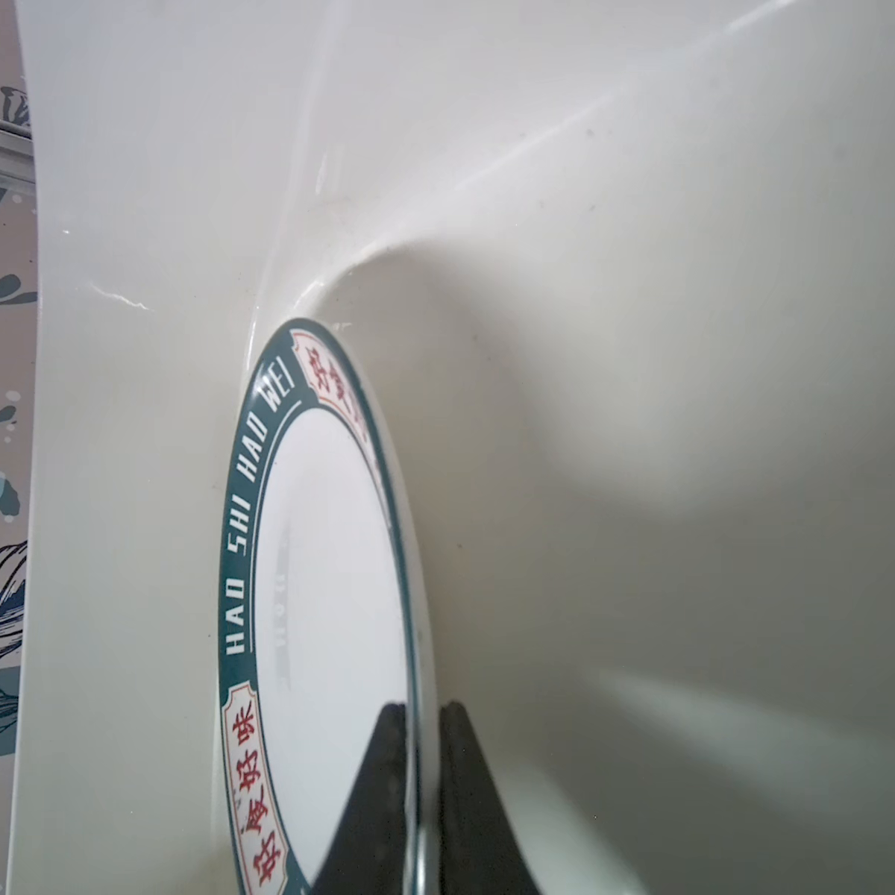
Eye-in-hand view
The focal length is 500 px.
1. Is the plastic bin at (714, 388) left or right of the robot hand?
The answer is right.
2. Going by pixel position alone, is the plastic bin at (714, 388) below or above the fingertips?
In the image, the plastic bin at (714, 388) is above the fingertips.
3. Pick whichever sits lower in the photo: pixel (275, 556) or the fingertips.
In the photo, the fingertips appear lower than pixel (275, 556).
